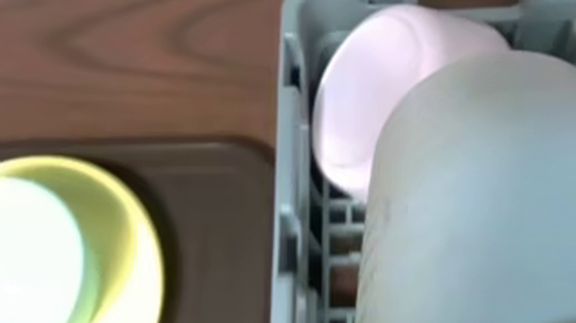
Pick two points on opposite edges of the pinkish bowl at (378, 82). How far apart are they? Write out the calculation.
True span ≈ 10.1 cm
Opposite edges: (316, 161), (453, 15)
Span in pixels = √((453 − 316)² + (161 − 15)²) = 200 px
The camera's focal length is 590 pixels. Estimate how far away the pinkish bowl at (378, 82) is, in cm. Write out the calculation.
Depth = focal length × true span / span in pixels = 590 × 10.1 / 200 = 29.8 cm
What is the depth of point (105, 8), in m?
0.441
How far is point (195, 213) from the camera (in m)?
0.378
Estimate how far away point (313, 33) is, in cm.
32.3
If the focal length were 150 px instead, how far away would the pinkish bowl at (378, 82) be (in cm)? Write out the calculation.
Depth = focal length × true span / span in pixels = 150 × 10.1 / 200 = 7.6 cm
